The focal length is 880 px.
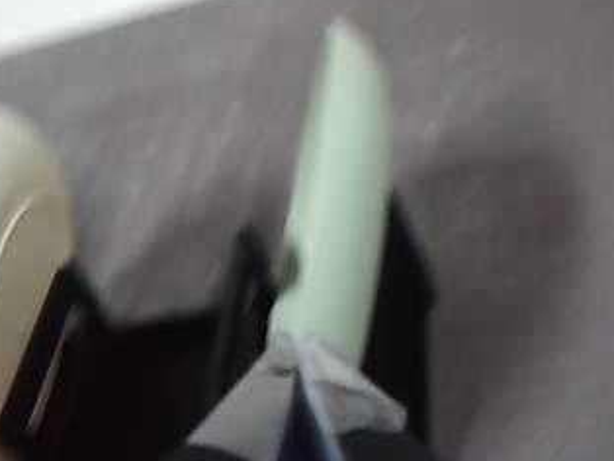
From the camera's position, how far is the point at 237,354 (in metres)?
0.40

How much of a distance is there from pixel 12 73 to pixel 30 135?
452 mm

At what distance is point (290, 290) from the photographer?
32.0 centimetres

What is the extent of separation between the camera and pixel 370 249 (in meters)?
0.28

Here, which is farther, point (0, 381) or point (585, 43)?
point (585, 43)

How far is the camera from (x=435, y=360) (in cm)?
42.0

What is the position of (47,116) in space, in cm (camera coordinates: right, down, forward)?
(-21.8, -9.7, 73.8)

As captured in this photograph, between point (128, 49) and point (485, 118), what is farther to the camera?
point (128, 49)

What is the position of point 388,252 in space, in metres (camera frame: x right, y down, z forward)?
(0.034, 0.009, 0.369)

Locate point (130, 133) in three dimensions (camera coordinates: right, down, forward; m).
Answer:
(-0.135, -0.074, 0.670)

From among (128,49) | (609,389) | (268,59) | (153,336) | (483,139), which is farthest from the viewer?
(128,49)

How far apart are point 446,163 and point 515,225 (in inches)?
2.78

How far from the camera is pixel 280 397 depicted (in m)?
0.11

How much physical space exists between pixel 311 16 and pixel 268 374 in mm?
608

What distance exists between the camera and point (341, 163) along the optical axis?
0.899 ft

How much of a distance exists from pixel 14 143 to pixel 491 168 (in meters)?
0.26

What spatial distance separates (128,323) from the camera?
487 millimetres

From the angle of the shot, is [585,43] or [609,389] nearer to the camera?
[609,389]

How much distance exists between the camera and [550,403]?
38.2 cm

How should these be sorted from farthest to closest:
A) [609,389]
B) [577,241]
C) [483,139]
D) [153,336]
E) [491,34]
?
[491,34] → [483,139] → [153,336] → [577,241] → [609,389]

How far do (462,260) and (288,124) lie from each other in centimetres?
19.4

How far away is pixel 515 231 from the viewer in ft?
1.50

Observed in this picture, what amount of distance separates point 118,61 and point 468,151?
373 mm
